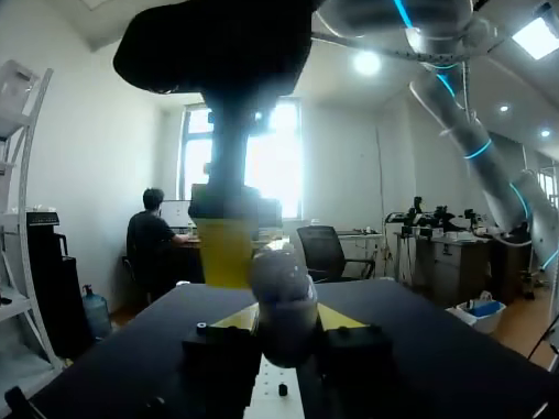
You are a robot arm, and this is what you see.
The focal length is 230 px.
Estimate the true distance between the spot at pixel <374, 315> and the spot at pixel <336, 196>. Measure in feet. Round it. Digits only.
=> 8
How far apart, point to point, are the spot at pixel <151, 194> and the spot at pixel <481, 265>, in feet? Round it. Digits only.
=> 9
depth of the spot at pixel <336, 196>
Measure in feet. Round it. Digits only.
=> 9
